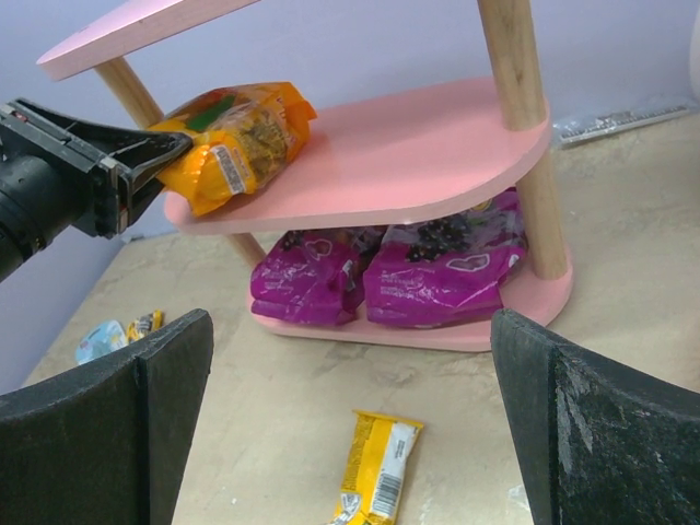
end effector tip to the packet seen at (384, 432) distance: 0.290 m.
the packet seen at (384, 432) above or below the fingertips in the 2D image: Below.
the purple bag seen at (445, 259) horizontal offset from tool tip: 0.083 m right.
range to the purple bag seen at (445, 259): 0.435 m.
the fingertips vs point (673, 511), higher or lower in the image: Higher.
